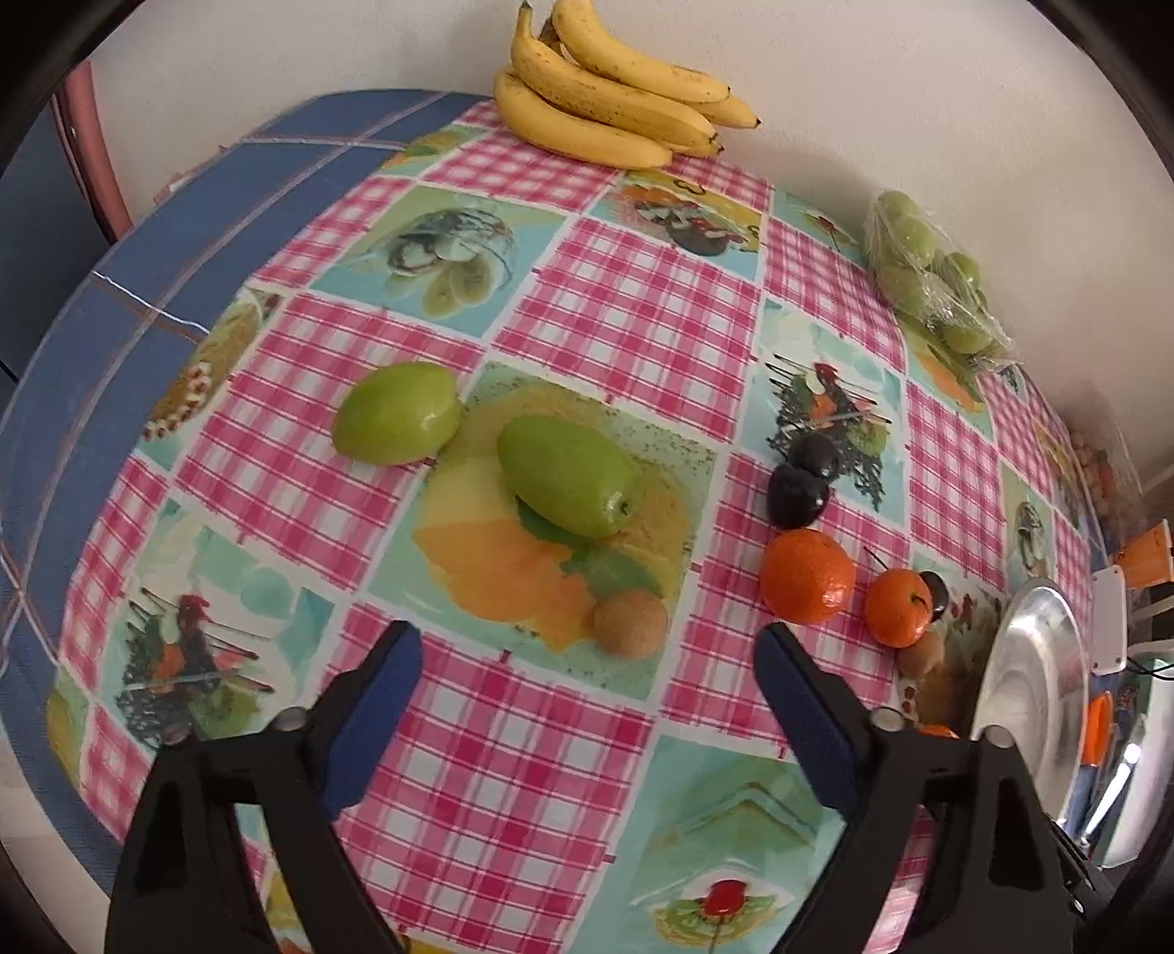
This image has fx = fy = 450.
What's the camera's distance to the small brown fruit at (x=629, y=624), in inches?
About 5.9 inches from the camera.
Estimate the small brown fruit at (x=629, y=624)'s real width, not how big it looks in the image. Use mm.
I'd say 26 millimetres.
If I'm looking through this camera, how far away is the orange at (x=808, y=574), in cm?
It's about 15.3 centimetres away.
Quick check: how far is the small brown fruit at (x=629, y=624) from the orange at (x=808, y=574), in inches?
Best guess: 2.8 inches.
